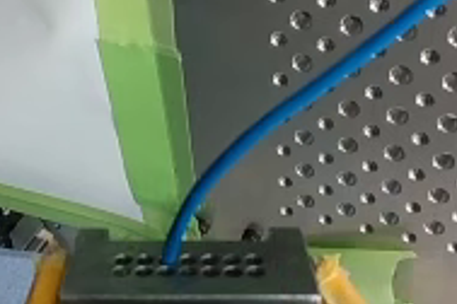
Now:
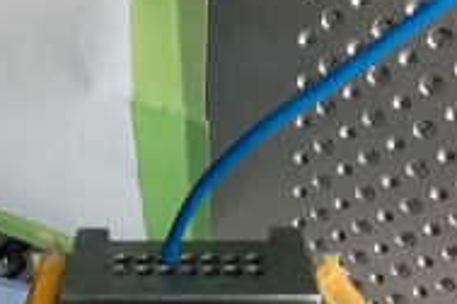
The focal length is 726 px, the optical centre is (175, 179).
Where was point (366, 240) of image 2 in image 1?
[353, 159]
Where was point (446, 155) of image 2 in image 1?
[429, 56]
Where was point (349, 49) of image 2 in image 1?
out of view
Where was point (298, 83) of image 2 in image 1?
out of view
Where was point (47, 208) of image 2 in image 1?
[23, 169]
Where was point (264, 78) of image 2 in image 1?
out of view
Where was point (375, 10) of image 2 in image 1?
out of view
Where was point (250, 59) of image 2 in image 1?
out of view
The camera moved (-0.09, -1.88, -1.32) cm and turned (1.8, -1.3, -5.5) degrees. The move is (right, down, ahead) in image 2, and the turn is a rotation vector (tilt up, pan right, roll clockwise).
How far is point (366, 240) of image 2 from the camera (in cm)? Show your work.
Match in image 1: (353, 159)
Lens distortion: small
Corrected for the turn = (353, 159) rotated by (-1.8, 1.3, 5.5) degrees = (371, 200)
Disparity in y = 200 − 240 = -40 px
Pixels from centre = 200 − 179 = 21 px
Depth = (focal length × move down − pixels from centre × move ahead) / disparity = (726 × (-1.88) − 21 × (-1.32)) / (-40) = (-1364.88 − (-27.72)) / (-40) = -1337.16 / (-40) = 33.4 cm
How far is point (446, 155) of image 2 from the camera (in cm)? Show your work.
Match in image 1: (429, 56)
Lens distortion: small
Corrected for the turn = (429, 56) rotated by (-1.8, 1.3, 5.5) degrees = (456, 104)
Disparity in y = 104 − 155 = -51 px
Pixels from centre = 104 − 179 = -75 px
Depth = (focal length × move down − pixels from centre × move ahead) / disparity = (726 × (-1.88) − (-75) × (-1.32)) / (-51) = (-1364.88 − 99) / (-51) = -1463.88 / (-51) = 28.7 cm
